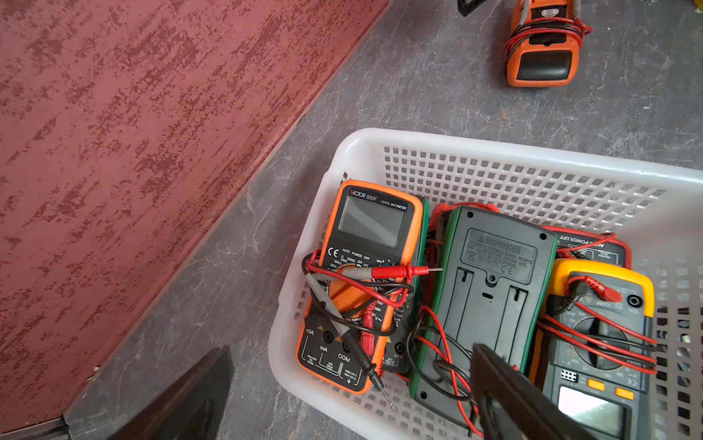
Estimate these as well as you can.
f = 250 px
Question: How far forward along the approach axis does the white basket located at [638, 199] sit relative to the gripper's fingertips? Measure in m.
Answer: 0.143 meters.

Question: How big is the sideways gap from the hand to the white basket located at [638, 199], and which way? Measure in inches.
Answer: 10.3 inches right.

